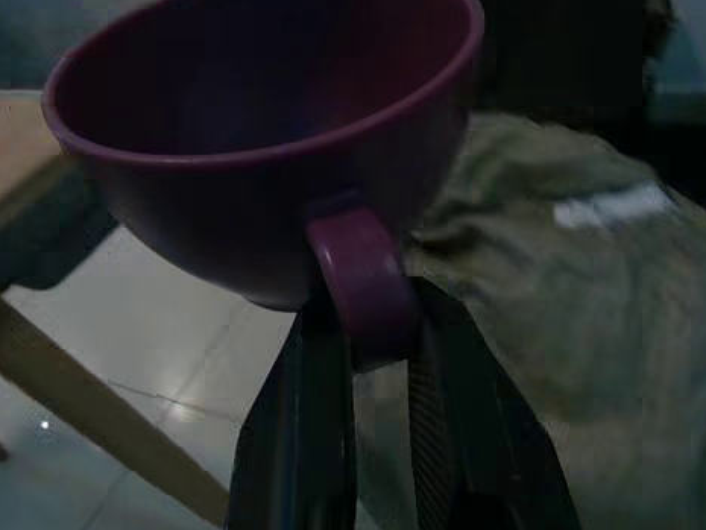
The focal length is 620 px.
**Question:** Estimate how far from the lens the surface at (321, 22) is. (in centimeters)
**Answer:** ~15.6 cm

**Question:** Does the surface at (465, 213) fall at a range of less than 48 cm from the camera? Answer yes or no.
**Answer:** No

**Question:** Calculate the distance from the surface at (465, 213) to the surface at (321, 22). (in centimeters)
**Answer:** ~51.3 cm

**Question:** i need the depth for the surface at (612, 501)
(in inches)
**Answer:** ~20.4 in

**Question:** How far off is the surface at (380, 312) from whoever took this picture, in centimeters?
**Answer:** ~8.7 cm

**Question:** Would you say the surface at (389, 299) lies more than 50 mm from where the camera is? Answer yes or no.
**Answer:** Yes

